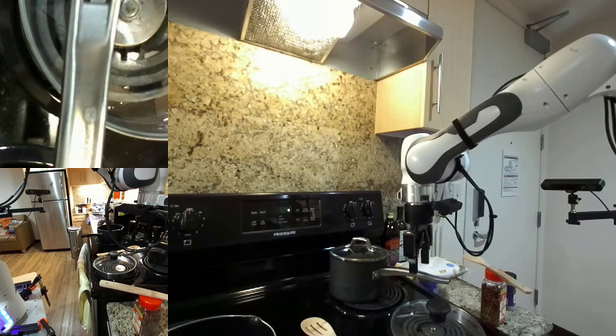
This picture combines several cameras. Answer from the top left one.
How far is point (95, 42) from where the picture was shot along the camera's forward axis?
169 mm

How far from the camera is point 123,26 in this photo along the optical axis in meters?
0.27

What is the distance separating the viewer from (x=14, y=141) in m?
0.29

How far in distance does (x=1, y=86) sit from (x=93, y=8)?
13.5 centimetres

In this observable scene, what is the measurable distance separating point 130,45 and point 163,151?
97mm

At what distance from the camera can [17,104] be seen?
284mm

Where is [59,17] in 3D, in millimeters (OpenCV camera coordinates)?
(-18, -46, 265)

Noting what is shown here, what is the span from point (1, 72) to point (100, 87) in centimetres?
12.4

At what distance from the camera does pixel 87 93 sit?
17.3 centimetres

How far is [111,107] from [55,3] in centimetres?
8.6

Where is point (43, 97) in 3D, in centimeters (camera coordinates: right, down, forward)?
(-3.1, 1.0, 28.5)

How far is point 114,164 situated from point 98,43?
0.549ft

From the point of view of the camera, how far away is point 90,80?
0.565 ft

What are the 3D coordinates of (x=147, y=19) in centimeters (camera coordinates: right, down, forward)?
(4.3, -4.4, 27.6)

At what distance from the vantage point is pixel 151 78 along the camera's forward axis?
0.938ft

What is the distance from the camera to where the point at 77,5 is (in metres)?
0.17

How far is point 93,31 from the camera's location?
0.551 feet
